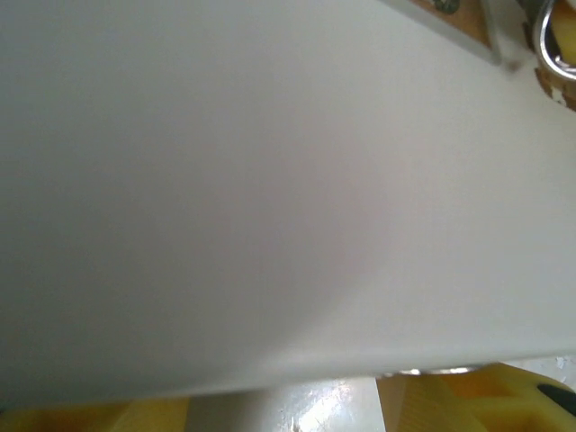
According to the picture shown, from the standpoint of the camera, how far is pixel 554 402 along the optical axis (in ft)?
0.192

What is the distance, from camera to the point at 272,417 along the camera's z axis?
11.1cm

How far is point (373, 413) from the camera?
0.422ft

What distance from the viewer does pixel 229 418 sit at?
0.105 metres

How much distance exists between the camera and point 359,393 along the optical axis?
0.420 ft

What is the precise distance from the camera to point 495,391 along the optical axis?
0.213 ft

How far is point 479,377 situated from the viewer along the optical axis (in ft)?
0.230

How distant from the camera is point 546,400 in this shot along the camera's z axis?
0.194ft

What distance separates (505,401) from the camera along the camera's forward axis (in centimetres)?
5.9

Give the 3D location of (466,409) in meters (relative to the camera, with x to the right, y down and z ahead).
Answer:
(0.030, 0.031, 0.057)
